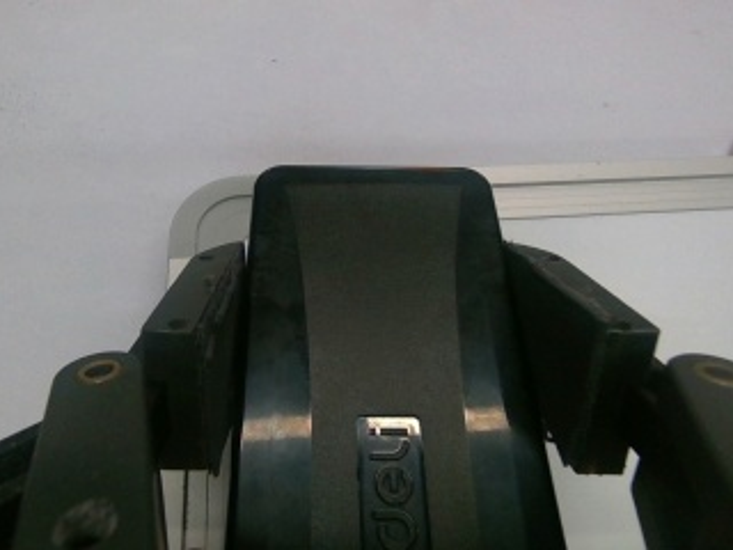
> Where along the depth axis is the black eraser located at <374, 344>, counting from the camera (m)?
0.084
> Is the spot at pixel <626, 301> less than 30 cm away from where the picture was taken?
Yep
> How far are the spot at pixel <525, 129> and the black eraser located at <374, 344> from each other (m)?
0.117
